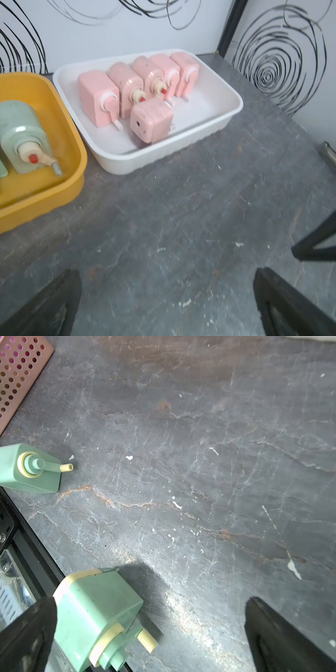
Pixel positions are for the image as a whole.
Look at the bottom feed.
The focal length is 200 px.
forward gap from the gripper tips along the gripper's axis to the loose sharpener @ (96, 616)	1.8 inches
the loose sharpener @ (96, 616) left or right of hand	left
